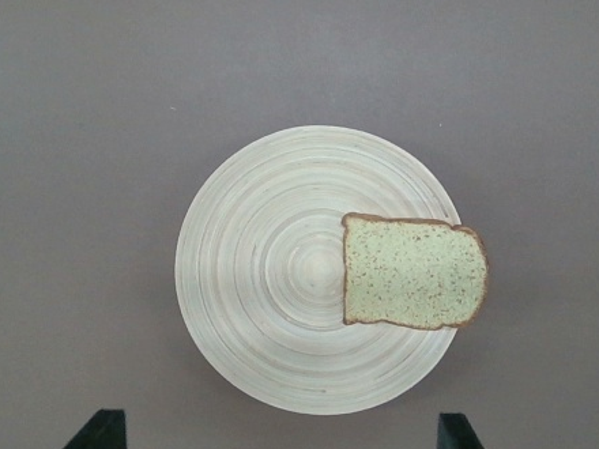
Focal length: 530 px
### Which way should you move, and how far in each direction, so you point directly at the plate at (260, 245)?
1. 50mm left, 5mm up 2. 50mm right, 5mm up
1

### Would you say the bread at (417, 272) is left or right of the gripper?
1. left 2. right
2

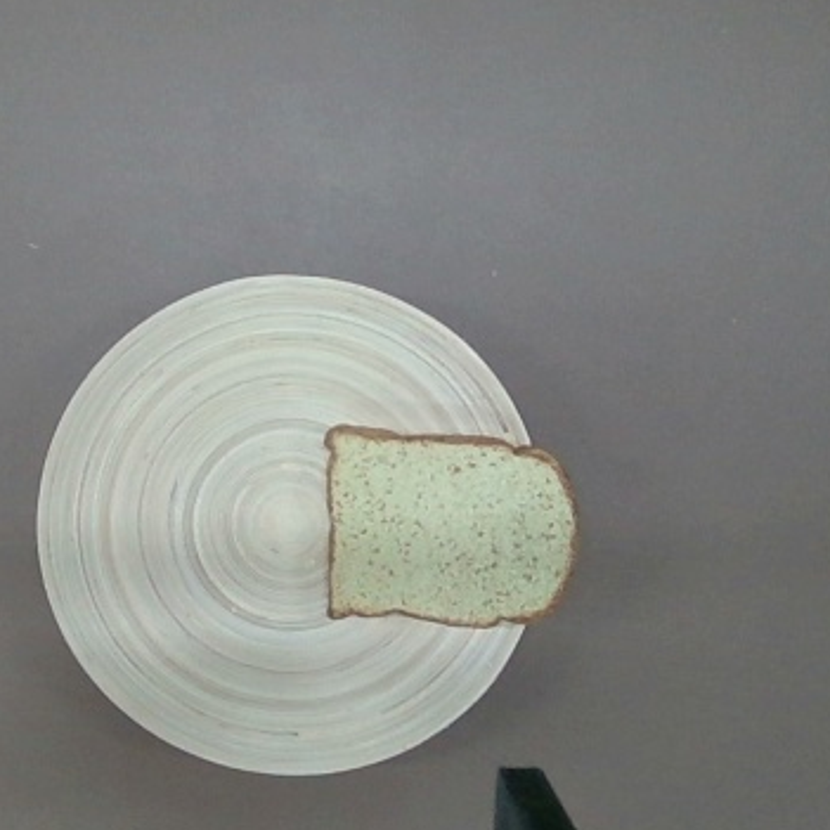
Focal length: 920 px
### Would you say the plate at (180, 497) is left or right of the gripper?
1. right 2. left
2

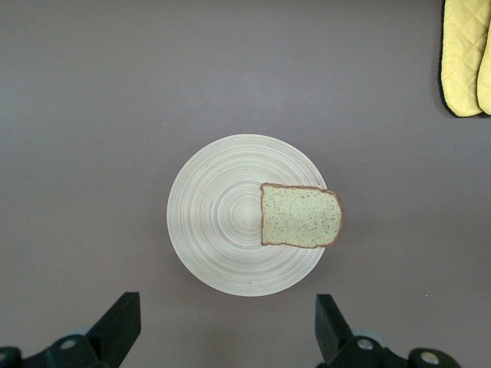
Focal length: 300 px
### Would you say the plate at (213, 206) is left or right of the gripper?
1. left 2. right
1

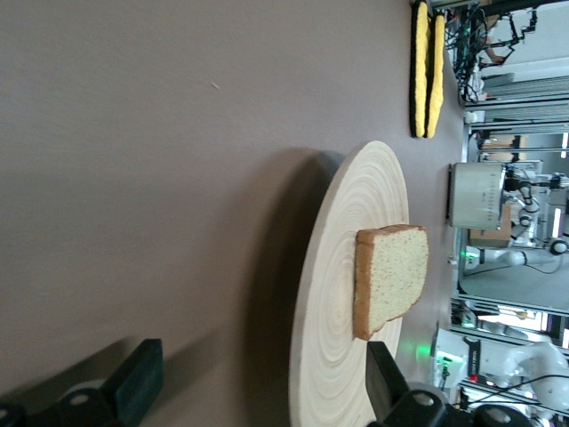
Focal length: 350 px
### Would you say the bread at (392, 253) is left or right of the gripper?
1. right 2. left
1

